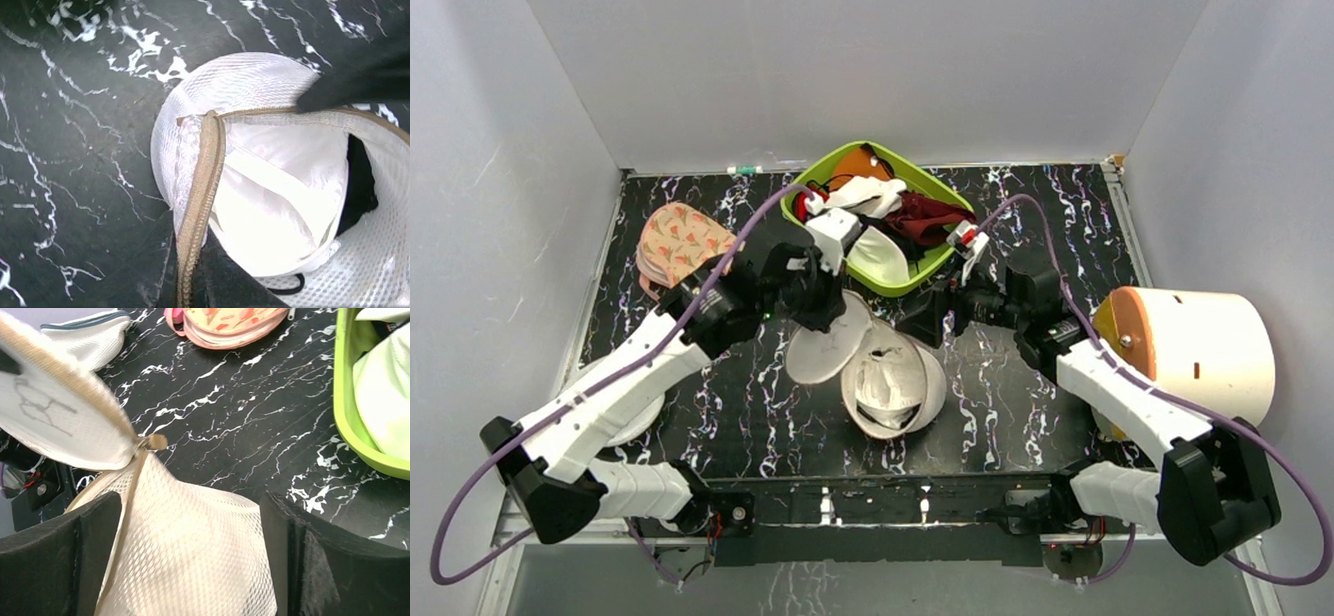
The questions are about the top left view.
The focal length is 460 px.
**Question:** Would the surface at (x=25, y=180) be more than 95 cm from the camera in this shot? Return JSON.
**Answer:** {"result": false}

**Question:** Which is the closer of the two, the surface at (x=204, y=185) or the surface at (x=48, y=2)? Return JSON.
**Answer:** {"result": "surface at (x=204, y=185)"}

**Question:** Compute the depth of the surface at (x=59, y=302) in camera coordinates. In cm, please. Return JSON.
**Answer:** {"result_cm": 37.9}

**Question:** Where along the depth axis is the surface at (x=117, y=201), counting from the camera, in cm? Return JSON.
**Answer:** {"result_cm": 39.1}

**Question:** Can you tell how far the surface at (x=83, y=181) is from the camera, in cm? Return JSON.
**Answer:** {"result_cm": 38.8}

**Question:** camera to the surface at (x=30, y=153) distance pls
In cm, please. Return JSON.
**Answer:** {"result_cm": 38.3}

